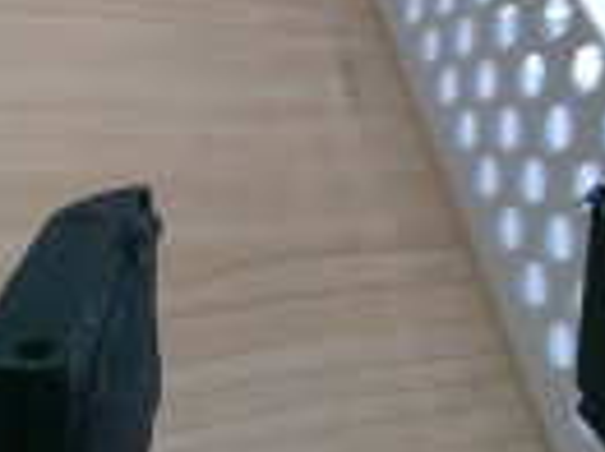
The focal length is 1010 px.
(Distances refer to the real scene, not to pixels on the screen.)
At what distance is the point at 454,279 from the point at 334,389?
0.145 ft

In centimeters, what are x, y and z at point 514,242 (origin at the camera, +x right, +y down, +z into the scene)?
(4.6, 0.3, 21.9)

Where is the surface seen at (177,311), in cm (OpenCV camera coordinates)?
(-2.7, 1.8, 21.7)

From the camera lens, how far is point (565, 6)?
18.4cm

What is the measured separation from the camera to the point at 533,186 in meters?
0.208

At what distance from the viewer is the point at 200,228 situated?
0.233 m

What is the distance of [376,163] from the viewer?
257 mm

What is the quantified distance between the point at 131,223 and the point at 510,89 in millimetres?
135

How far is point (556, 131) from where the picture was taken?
0.194 m

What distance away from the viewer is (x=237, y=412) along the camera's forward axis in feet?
0.669

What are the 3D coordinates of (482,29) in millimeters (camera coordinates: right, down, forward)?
(40, -43, 223)

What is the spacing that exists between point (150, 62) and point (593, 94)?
0.128 metres

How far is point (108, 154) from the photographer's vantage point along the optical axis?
24.2 centimetres

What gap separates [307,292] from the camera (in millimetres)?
227

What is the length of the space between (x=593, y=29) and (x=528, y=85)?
3.0cm

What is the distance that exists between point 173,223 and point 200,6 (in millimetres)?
81

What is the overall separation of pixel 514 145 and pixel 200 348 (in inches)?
3.12

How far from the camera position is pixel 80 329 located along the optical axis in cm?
7.5
